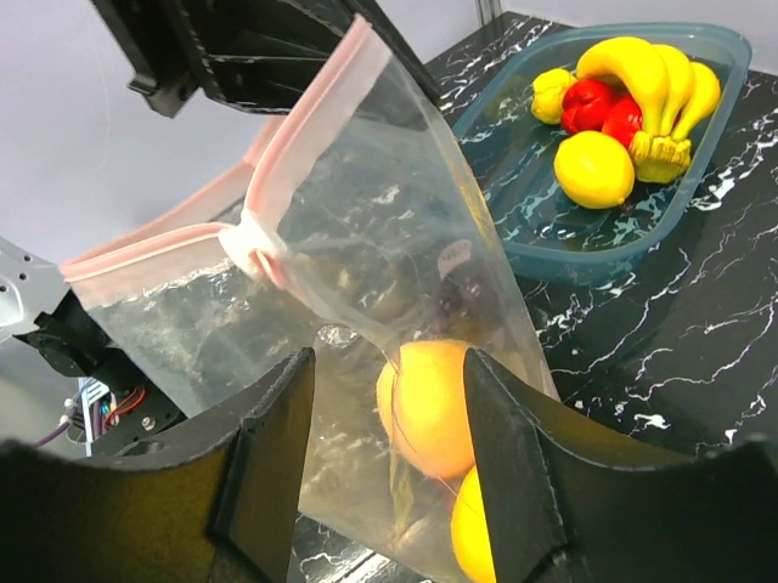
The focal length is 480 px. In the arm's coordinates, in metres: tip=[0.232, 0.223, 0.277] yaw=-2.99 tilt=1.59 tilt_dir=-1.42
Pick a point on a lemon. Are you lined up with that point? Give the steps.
Lemon: pixel (592, 164)
Where the gripper would land if lowered vertically: (502, 554)
Gap right in the image ≈ 0.143 m
Gap up in the image ≈ 0.309 m
Image right, in the arm's axes = (cos(yaw), sin(yaw)) = (cos(-2.99), sin(-2.99)) = (-0.989, -0.151)
Image up, in the arm's axes = (-sin(yaw), cos(yaw)) = (0.151, -0.989)
Move = gap right * image right + gap up * image up = 0.143 * (-0.989, -0.151) + 0.309 * (0.151, -0.989) = (-0.095, -0.327) m
Target = tip + move = (0.232, 0.223) + (-0.095, -0.327) = (0.137, -0.104) m
Length of the move = sqrt((-0.095)^2 + (-0.327)^2) = 0.341 m
Lined up (within 0.02 m)? 0.341 >= 0.02, so no
